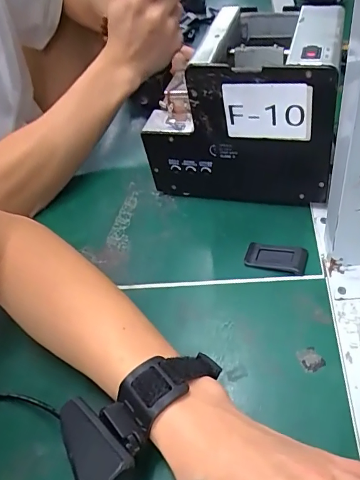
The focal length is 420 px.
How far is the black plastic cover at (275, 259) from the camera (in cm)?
39.1
